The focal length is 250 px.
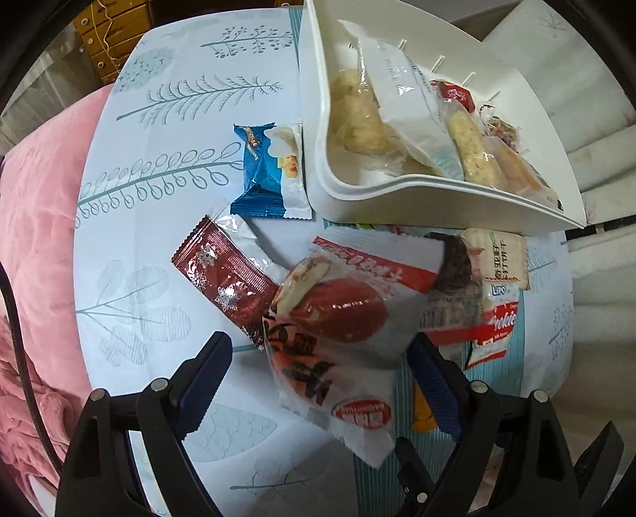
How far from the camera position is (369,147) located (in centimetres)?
16.2

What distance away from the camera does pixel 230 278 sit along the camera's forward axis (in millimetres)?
139

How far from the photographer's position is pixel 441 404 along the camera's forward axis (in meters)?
0.073

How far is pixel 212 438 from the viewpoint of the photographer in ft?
0.437

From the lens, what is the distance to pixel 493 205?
0.365 ft

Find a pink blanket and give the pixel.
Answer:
[35, 239]

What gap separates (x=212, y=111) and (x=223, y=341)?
0.180m

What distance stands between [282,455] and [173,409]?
0.122 m

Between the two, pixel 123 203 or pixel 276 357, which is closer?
pixel 276 357

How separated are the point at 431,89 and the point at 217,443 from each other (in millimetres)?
287

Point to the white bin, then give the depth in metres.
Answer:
(438, 191), 0.094 metres

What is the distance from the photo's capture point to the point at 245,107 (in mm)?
166

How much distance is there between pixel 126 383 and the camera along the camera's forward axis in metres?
0.124

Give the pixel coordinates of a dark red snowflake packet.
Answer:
[225, 279]

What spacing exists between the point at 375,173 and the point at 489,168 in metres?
0.104

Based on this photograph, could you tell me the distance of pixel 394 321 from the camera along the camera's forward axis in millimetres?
92

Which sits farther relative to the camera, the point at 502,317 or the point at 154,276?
the point at 502,317

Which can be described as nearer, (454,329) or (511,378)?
(454,329)

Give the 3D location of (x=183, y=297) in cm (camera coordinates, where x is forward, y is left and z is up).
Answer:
(14.3, 8.7, -1.8)

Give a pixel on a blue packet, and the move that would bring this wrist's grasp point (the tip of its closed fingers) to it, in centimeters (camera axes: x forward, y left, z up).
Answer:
[270, 174], offset (1.1, 2.8, 9.3)

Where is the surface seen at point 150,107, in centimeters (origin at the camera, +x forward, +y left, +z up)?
(14.8, 15.4, 15.0)

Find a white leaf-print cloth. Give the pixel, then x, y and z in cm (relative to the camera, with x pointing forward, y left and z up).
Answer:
[159,160], at (14.8, 12.1, 8.5)
